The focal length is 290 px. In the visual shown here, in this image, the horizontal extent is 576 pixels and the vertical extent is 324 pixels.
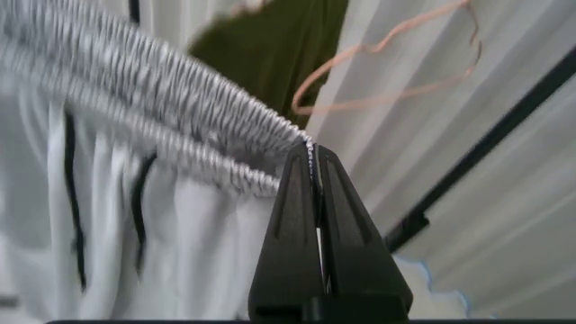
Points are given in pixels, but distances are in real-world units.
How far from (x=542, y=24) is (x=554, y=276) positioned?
0.826 m

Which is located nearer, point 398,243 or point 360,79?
point 398,243

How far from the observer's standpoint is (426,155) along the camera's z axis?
1012mm

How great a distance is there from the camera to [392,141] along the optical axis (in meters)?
1.065

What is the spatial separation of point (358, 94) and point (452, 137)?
1.137ft

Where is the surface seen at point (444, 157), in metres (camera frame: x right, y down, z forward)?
(0.553, -0.009, 1.004)

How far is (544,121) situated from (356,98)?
0.552m

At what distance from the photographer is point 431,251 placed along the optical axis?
4.079 feet

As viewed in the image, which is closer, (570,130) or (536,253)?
(570,130)

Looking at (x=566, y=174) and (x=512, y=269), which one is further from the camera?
(x=512, y=269)

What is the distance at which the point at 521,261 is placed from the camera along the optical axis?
1.017m

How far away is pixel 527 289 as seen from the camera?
1.043 m

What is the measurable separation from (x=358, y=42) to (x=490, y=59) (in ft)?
1.242

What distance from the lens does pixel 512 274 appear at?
1058 mm

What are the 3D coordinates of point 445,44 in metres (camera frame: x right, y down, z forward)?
(0.465, -0.338, 0.838)

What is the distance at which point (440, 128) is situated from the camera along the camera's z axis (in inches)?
36.97

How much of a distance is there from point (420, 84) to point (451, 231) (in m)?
0.610

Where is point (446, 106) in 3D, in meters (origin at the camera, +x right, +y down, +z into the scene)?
(0.506, -0.169, 0.903)

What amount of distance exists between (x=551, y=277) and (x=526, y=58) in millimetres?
758

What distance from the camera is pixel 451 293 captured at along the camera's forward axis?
1279 millimetres

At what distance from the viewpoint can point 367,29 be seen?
0.925 meters

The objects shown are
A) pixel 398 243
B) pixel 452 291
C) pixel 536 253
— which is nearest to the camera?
pixel 398 243

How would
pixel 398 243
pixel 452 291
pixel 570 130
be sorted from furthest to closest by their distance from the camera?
1. pixel 452 291
2. pixel 570 130
3. pixel 398 243
